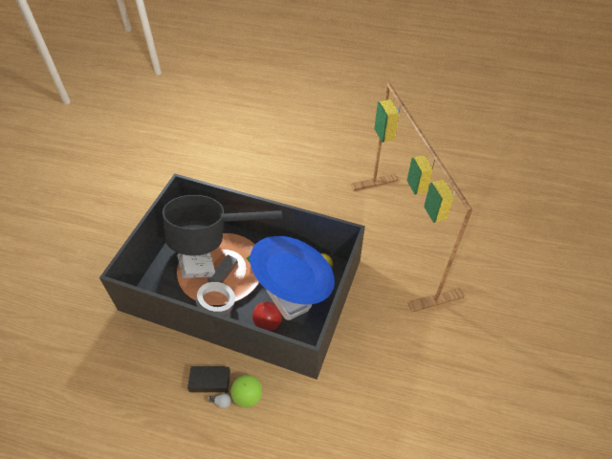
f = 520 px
Q1. For this image, determine the depth of point x=411, y=263. Use metres. Tell me briefly.
A1. 1.58 m or so.

Q2. Which is nearer in depth, point x=324, y=266 or the bulb near x=221, y=401? Answer in a sentence.
A2. The bulb near x=221, y=401 is the nearer one.

Q3. Can you tell how far the sponge near x=419, y=175 is from the camera, in metres? Tell me briefly.
A3. 1.32 m, roughly.

Q4. Find the depth of the block near x=224, y=269. Use metres. Tell me briefly.
A4. Depth: 1.53 m.

Q5. Would you say point x=319, y=226 lies more than 3 m from where the camera is?
A5. No.

Q6. Can you tell how far point x=146, y=4 is from the camera, in metres? Answer in a sentence.
A6. It's about 2.52 m away.

